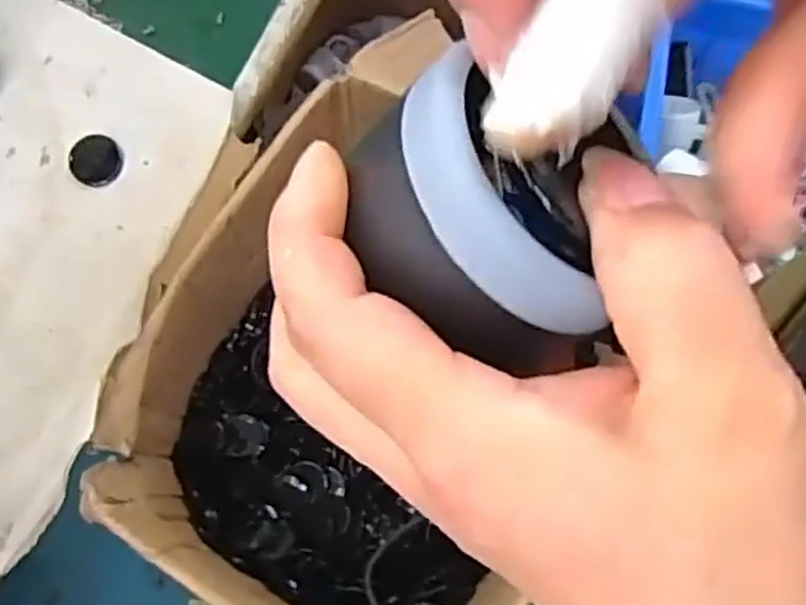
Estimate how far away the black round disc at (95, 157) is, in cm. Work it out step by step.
Edge pixels: (68, 161), (123, 161)
Actual span ≈ 4.0 cm
Apparent span = 123 - 68 = 55 px
Focal length ≈ 820 px
Depth = focal length * actual span / apparent span = 820 * 4.0 / 55 = 59.6 cm
